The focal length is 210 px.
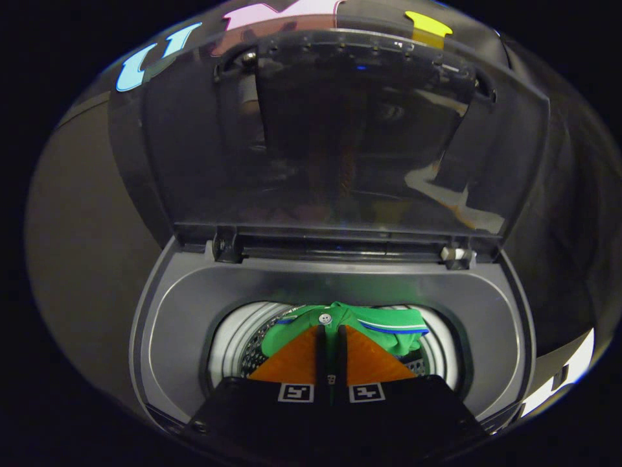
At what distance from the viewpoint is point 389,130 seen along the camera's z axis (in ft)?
0.44

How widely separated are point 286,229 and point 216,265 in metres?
0.08

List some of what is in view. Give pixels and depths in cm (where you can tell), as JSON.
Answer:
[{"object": "metal hinge pin", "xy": [456, 254], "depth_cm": 17.2}, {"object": "green garment", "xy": [391, 324]}, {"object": "grey top-loading washing machine", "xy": [187, 311], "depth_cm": 18.2}, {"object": "round drum", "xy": [236, 337], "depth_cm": 20.5}]

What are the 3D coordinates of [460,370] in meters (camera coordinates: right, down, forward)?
(0.168, 0.182, 0.147)

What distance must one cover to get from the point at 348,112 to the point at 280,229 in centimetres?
13.2

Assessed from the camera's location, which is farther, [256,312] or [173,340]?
[256,312]

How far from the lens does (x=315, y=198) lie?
180mm

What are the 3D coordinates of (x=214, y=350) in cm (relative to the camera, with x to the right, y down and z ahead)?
(-11.7, 15.1, 19.2)

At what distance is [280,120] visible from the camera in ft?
0.45

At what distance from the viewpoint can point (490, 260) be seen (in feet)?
0.60

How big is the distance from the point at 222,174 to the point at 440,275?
0.22 metres

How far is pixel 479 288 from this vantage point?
0.16 meters

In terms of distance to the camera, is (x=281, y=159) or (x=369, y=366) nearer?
(x=369, y=366)

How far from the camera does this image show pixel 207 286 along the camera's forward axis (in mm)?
195

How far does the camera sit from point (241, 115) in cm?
13.4

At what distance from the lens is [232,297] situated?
21.4 cm

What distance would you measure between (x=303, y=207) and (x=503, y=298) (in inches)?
8.74

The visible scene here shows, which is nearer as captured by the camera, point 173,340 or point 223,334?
point 173,340
